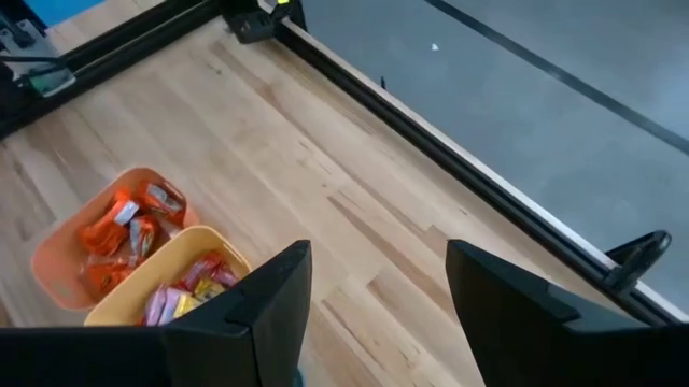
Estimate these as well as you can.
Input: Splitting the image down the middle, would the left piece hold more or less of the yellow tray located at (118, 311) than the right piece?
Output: more
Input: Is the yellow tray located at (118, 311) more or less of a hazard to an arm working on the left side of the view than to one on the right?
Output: more
